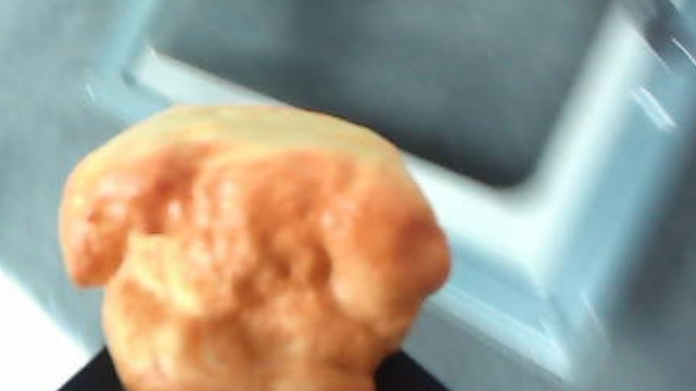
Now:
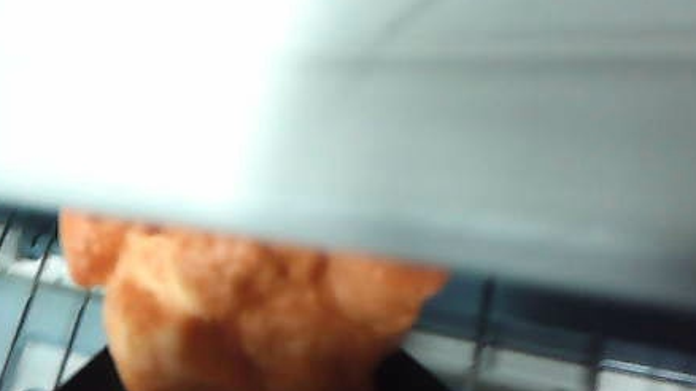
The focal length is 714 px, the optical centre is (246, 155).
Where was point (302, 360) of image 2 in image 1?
moved
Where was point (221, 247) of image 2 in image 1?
moved
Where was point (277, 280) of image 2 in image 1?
moved
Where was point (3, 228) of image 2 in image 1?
out of view
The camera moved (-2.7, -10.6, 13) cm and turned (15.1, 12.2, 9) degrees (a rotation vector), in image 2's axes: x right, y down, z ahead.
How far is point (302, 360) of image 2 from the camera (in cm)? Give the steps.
Same point in image 1: it moved, so can't triangulate
Depth by eye ≈ 7.9 cm
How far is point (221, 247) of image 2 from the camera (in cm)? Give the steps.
Same point in image 1: it moved, so can't triangulate
Depth by eye ≈ 7.8 cm
